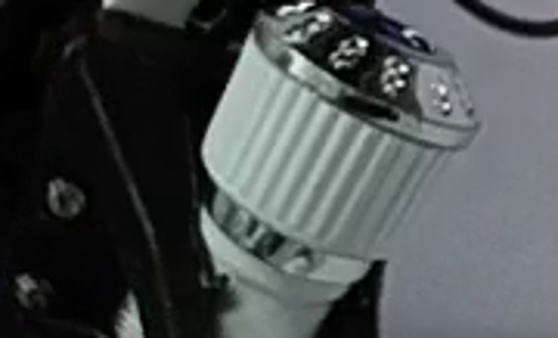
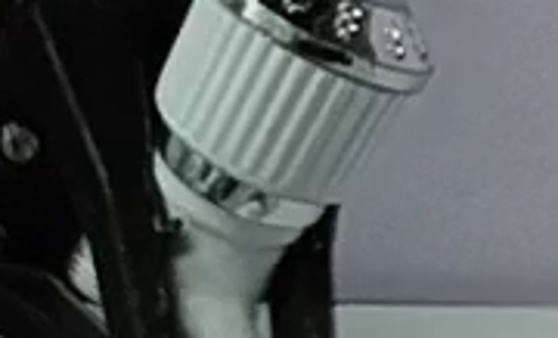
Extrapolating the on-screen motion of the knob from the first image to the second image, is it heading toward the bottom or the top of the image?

the top

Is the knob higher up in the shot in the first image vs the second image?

no

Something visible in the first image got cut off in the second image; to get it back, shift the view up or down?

up

